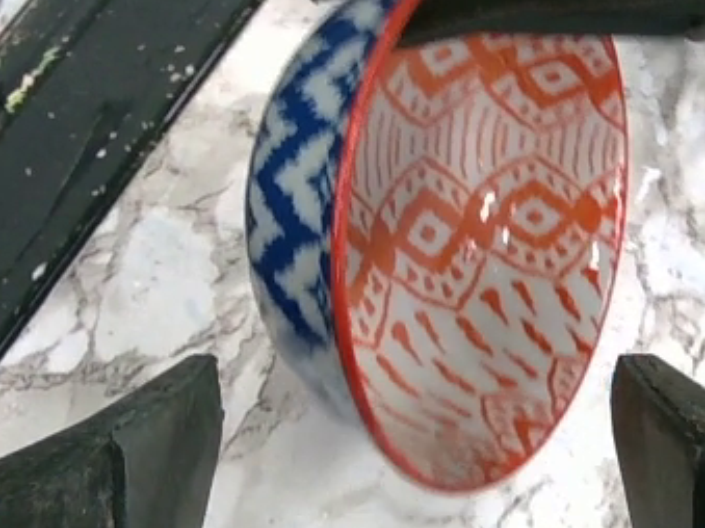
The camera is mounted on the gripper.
Prompt: How far does the spot at pixel x=572, y=109 sit from the spot at pixel x=163, y=383? Measure in cm. Roughly is fine.
Response: About 13 cm, straight-line.

Prompt: Quick one: how much further out is the spot at pixel x=479, y=381 than the spot at pixel x=163, y=383? Measure in cm. Roughly is fine.
Response: Approximately 7 cm.

Prompt: depth of the spot at pixel x=269, y=279
Measure in cm. Roughly is fine.
Response: That's 15 cm.

Prompt: As seen in the photo, which lies farther from the camera: the spot at pixel x=179, y=522 or the spot at pixel x=572, y=109?
Response: The more distant is the spot at pixel x=572, y=109.

Prompt: Distance, the spot at pixel x=269, y=279 to the spot at pixel x=479, y=381? Measure in cm. Roughly is fine.
Response: Roughly 8 cm in a straight line.

